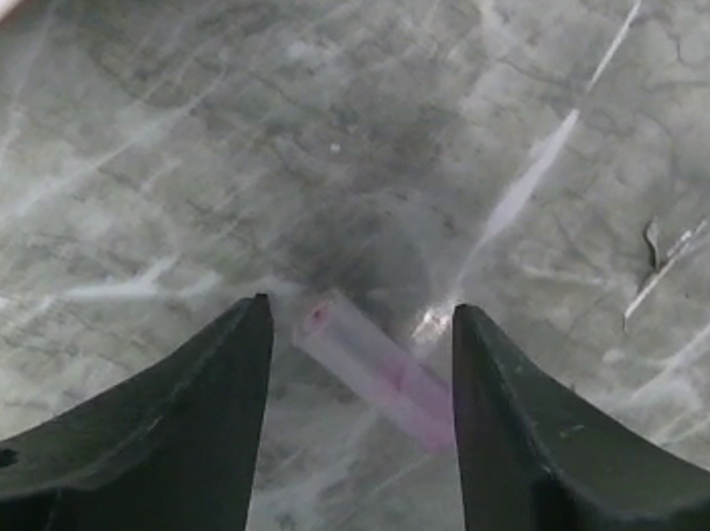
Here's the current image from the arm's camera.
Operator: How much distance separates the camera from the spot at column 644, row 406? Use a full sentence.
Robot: By my estimate, the spot at column 644, row 406 is 7.2 inches from the camera.
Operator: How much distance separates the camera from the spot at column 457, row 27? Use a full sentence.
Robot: By my estimate, the spot at column 457, row 27 is 5.8 inches from the camera.
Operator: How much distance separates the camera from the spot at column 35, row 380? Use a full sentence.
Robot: By my estimate, the spot at column 35, row 380 is 5.8 inches from the camera.
